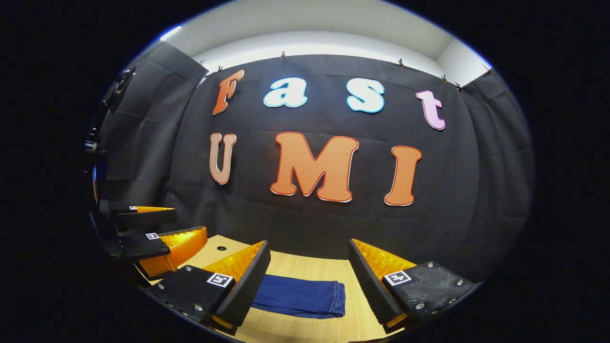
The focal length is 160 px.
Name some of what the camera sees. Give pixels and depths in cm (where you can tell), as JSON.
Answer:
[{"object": "jeans", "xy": [300, 298]}, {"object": "light wooden table", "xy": [309, 267], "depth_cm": 60.2}]

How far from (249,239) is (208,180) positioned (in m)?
0.460

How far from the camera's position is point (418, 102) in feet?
1.907

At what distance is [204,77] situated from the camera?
25.77 inches

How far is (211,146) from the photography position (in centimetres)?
72.6

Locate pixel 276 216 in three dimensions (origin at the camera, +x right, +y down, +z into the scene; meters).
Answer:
(-0.146, 0.226, 0.697)

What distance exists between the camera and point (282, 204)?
686 mm

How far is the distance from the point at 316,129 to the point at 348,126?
14.8 cm

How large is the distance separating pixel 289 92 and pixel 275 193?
0.593 m

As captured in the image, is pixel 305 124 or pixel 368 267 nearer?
pixel 368 267

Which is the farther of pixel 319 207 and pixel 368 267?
pixel 319 207

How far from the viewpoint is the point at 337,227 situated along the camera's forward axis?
658mm

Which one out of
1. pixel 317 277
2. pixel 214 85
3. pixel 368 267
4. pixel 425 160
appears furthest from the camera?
pixel 214 85

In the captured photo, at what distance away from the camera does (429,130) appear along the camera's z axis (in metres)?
0.580

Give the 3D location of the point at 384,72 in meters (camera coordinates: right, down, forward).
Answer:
(0.460, -0.692, 0.603)

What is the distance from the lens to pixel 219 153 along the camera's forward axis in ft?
2.392

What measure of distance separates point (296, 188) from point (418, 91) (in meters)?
0.949

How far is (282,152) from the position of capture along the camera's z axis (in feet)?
2.187
